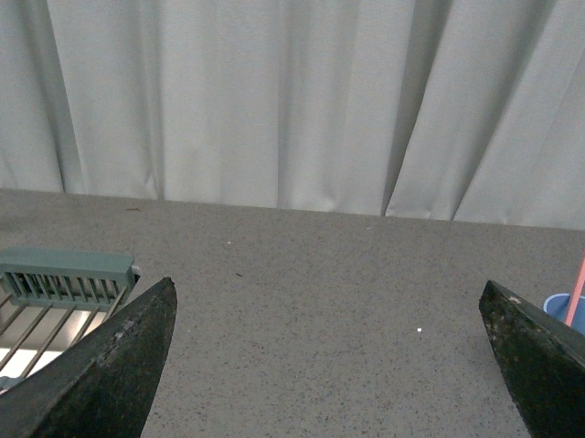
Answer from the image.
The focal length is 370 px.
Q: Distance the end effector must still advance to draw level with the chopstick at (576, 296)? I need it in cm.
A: About 17.6 centimeters.
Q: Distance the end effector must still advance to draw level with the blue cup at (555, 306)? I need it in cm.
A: About 18.3 centimeters.
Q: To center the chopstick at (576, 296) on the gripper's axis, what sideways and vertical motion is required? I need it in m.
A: 0.251 meters to the right, 0.153 meters down.
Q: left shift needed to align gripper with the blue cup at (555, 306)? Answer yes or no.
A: No.
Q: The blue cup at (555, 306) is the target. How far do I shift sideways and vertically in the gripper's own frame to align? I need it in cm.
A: 24.3 centimeters to the right, 17.1 centimeters down.
